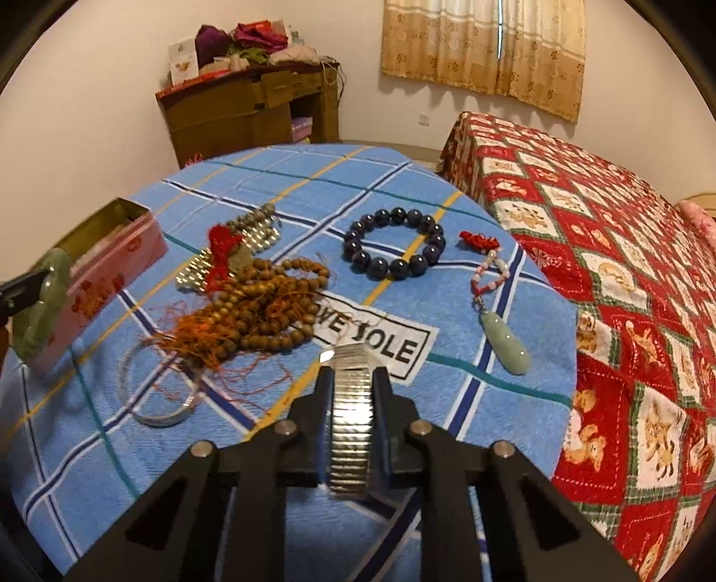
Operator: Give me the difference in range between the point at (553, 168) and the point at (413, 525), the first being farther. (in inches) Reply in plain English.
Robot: The point at (553, 168) sits deeper in the scene than the point at (413, 525), by 12.9 inches.
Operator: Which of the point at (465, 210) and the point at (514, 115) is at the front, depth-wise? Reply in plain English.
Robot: Looking at the point at (465, 210) and the point at (514, 115), what sits nearer the lens is the point at (465, 210).
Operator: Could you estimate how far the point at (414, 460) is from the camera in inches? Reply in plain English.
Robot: Looking through the camera, the point at (414, 460) is about 2.6 inches away.
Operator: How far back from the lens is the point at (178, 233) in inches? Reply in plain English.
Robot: From the look of it, the point at (178, 233) is 9.7 inches from the camera.
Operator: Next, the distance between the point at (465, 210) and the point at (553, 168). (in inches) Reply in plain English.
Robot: In the real scene, the point at (465, 210) and the point at (553, 168) are separated by 16.4 inches, point to point.
